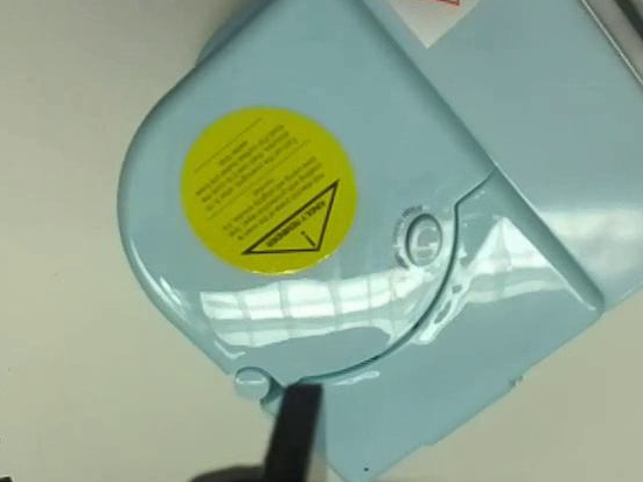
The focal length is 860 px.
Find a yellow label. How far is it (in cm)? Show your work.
Location: (270, 180)
Edge pixels: (182, 174), (355, 208)
Span in pixels = √((355 − 182)² + (208 − 174)²) = 176 px
Physical span ≈ 6.5 cm
Depth = focal length × physical span ÷ span in pixels = 860 × 6.5 ÷ 176 = 31.8 cm
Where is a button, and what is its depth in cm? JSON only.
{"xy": [425, 232], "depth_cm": 33.1}
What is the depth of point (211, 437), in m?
0.61
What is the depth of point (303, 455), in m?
0.13
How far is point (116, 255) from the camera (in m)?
0.54
